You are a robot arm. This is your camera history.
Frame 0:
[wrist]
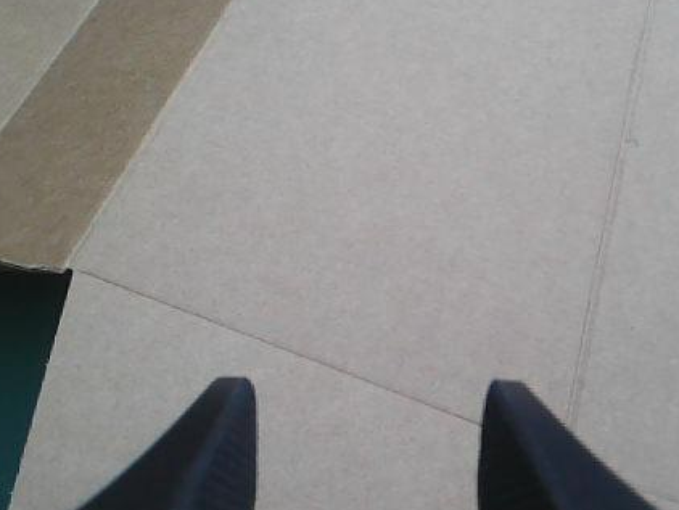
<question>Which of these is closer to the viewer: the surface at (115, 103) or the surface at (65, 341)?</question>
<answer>Comparing how far the surface at (115, 103) and the surface at (65, 341) are from the camera, the nearer is the surface at (65, 341).</answer>
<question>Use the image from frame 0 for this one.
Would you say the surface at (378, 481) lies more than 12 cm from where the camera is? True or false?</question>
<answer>True.</answer>
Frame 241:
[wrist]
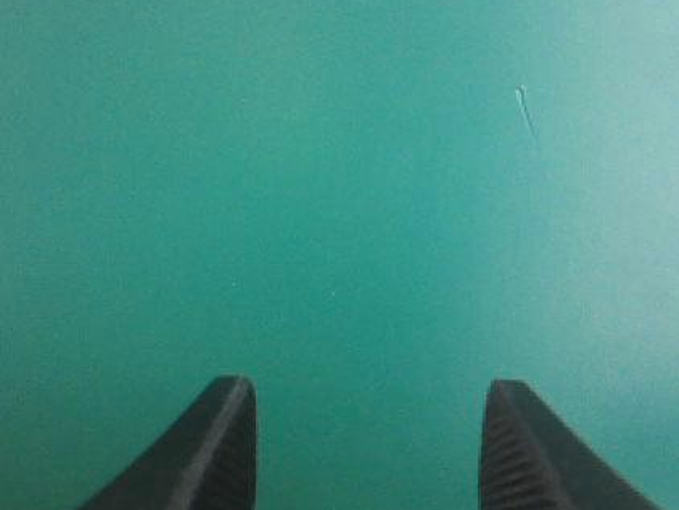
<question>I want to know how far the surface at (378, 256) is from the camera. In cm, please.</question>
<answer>From where the picture was taken, the surface at (378, 256) is about 27.7 cm away.</answer>
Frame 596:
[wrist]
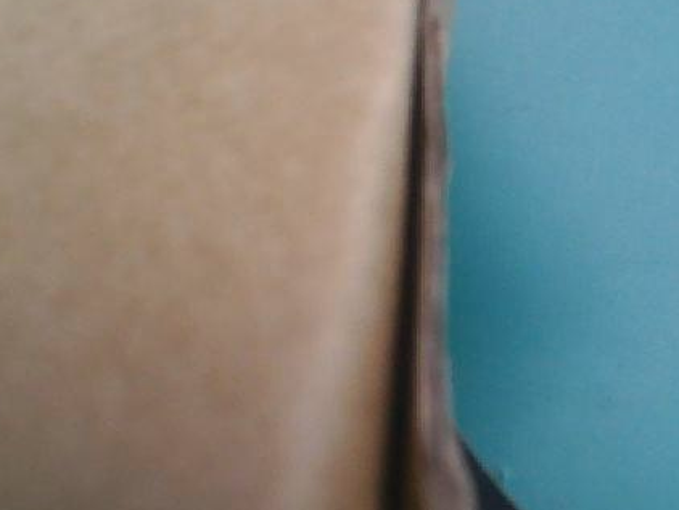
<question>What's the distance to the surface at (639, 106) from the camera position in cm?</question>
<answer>The estimated depth of the surface at (639, 106) from the camera is 21.4 cm.</answer>
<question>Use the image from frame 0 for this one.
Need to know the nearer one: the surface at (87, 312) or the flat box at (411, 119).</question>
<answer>Of the surface at (87, 312) and the flat box at (411, 119), the camera is closer to the surface at (87, 312).</answer>
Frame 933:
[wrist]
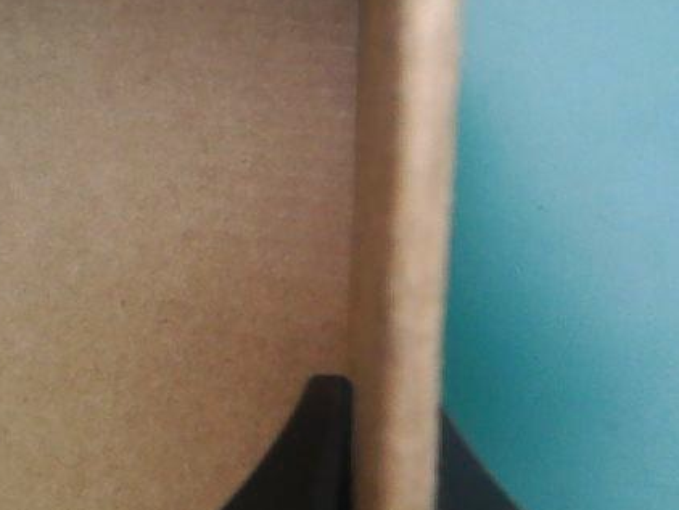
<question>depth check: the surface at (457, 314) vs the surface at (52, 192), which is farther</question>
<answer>Ranking the surface at (457, 314) and the surface at (52, 192) by depth, the farther comes out as the surface at (457, 314).</answer>
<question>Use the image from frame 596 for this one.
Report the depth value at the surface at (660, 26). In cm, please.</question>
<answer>In camera coordinates, the surface at (660, 26) has a depth of 21.1 cm.</answer>
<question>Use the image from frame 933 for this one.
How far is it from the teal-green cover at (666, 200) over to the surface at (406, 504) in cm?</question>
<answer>Measured in 3D, the distance from the teal-green cover at (666, 200) to the surface at (406, 504) is 16.6 cm.</answer>
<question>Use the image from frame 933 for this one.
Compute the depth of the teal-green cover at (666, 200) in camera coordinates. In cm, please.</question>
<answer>The distance from the camera to the teal-green cover at (666, 200) is 20.8 cm.</answer>
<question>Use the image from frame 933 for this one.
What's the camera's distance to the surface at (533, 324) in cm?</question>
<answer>Measured from the camera, the surface at (533, 324) is 21.4 cm away.</answer>
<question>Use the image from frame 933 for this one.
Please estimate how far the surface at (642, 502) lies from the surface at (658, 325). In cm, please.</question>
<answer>Measured point to point, the surface at (642, 502) and the surface at (658, 325) are 4.6 cm apart.</answer>
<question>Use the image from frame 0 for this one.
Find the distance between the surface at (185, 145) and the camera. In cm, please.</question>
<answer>The scene depth at the surface at (185, 145) is 35.4 cm.</answer>
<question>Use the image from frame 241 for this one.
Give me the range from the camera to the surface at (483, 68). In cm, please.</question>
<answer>The z-distance from the camera to the surface at (483, 68) is 26.8 cm.</answer>
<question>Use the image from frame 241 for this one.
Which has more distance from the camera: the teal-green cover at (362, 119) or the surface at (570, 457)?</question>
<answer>Of the surface at (570, 457) and the teal-green cover at (362, 119), the more distant from the viewpoint is the teal-green cover at (362, 119).</answer>
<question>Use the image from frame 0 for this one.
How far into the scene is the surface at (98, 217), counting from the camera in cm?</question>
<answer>The picture puts the surface at (98, 217) at a depth of 33.0 cm.</answer>
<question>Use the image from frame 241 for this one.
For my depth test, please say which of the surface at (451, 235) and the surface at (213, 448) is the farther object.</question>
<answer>Comparing the surface at (213, 448) and the surface at (451, 235), the more distant object is the surface at (451, 235).</answer>
